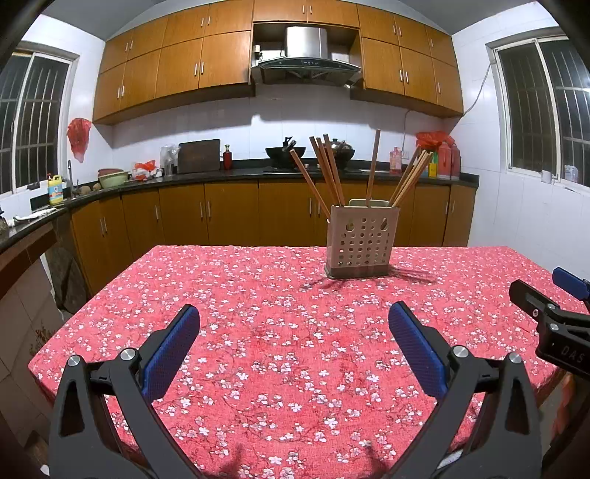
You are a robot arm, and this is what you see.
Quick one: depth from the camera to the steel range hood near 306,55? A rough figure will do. 140 centimeters
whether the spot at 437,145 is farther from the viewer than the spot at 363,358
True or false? true
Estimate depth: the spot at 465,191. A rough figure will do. 158 centimeters
